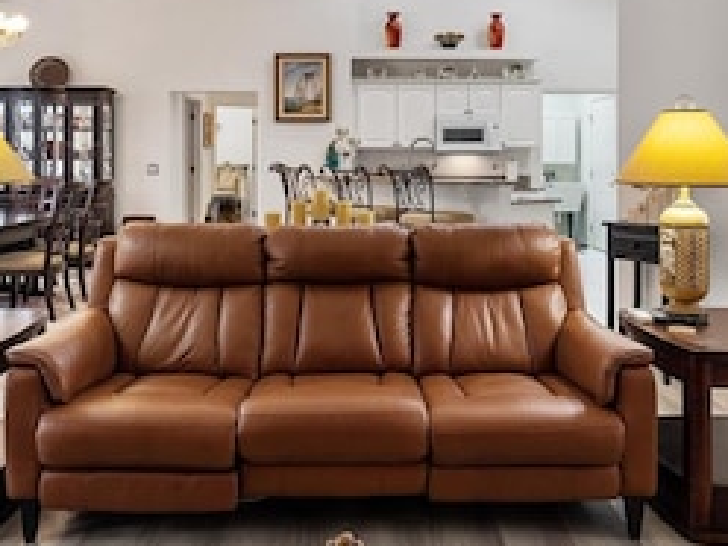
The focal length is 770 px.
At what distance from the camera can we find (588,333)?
9.48 feet

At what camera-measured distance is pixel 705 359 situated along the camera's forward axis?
8.49ft

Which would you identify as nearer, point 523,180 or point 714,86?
point 714,86

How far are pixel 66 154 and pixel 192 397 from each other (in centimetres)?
628

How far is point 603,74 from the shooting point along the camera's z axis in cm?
865

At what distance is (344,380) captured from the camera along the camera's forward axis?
2.93 meters

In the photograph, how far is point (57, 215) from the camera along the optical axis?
18.4ft

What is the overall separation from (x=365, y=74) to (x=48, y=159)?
3564mm

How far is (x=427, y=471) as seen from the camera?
264 cm

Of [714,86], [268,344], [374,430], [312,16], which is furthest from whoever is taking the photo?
[312,16]

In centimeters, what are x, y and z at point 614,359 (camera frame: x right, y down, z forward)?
(83, 27, 262)

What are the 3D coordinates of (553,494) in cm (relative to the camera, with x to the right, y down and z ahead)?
(62, 69, 264)

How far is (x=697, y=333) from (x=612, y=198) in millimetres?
6527

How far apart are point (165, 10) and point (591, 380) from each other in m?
6.99

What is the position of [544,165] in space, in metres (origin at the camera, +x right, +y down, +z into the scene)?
(2.14, -1.31, 9.03)

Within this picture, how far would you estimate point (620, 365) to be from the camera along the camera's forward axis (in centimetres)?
261

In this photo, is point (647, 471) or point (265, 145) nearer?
point (647, 471)

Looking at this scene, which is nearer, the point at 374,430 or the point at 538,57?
the point at 374,430

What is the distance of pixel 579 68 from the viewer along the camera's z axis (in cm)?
865

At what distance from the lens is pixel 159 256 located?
315cm

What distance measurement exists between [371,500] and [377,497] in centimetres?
15

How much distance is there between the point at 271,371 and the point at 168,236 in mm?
692

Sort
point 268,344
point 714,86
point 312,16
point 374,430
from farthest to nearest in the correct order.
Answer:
1. point 312,16
2. point 714,86
3. point 268,344
4. point 374,430
